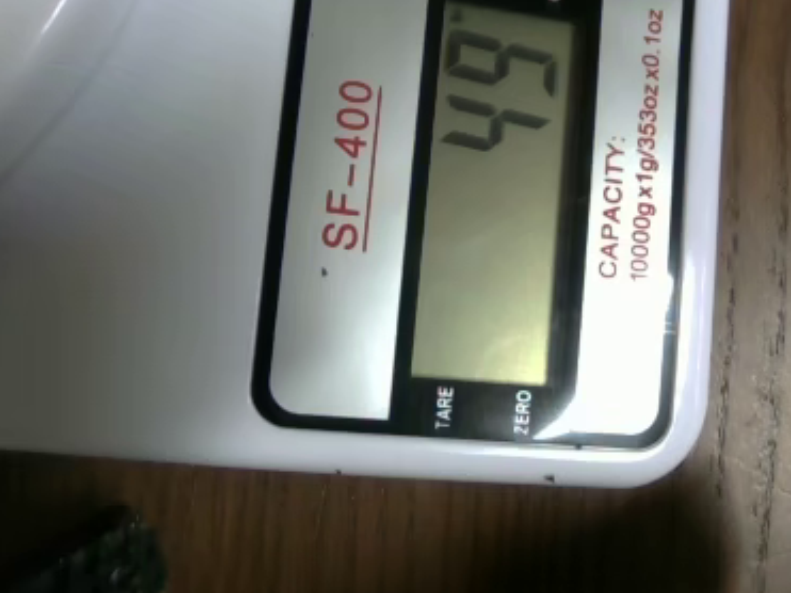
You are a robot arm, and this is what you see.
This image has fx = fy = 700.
[request] in the cam frame, jaws up or down toward the white scale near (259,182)
[reply] Up.
[request] Give the lateral move that would center the gripper on the white scale. Round it.
[reply] 3 cm to the left.
[request] In the end effector frame, what up/down move lines me up with the grey LCD display near (506,88)? Round it.
[reply] 6 cm up.
[request] how far away is the grey LCD display near (506,88) from the camera in this shot
Round it.
[reply] 10 cm.
[request] Would a 3 cm advance of the TCP along its approach vector fall short of the white scale?
[reply] No.
